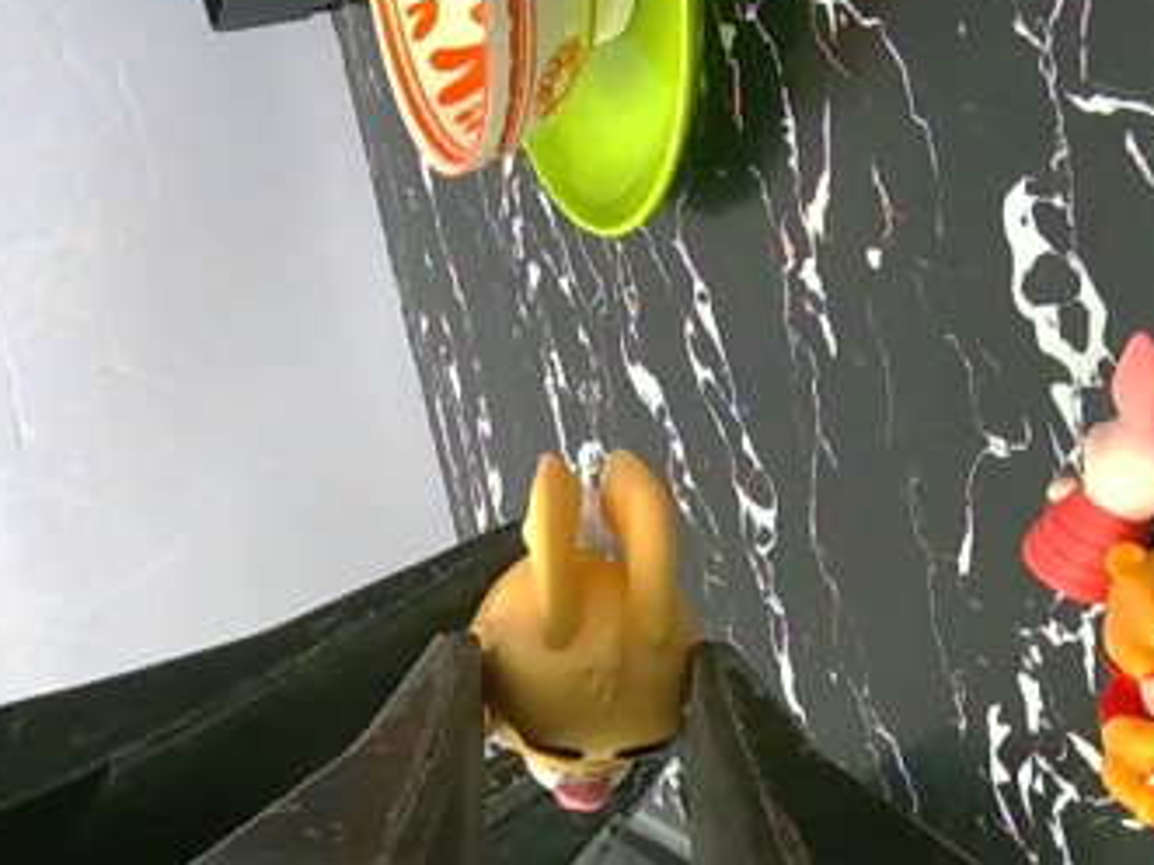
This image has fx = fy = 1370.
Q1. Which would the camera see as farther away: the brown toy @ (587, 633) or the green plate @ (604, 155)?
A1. the green plate

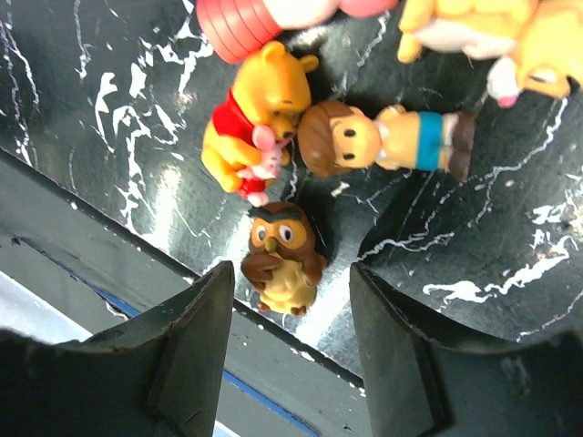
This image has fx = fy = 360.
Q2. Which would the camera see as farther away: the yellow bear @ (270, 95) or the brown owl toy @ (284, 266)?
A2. the brown owl toy

